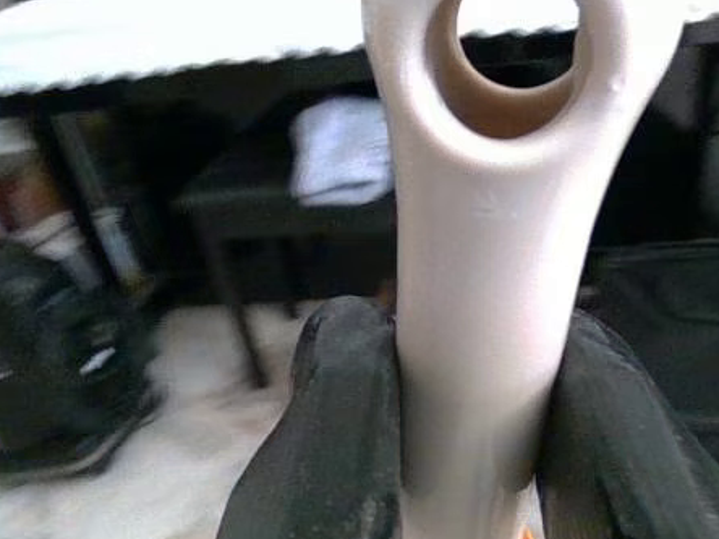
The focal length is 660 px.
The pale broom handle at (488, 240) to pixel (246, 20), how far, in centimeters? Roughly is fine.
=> Somewhere around 110 centimeters.
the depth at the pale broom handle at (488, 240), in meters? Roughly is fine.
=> About 0.06 meters from the camera.
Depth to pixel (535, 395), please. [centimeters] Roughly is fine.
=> 8 centimeters or so.
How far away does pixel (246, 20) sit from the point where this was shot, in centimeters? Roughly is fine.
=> Depth: 107 centimeters.
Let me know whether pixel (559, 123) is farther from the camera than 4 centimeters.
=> Yes.
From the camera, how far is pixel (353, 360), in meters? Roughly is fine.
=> I'd say 0.08 meters.
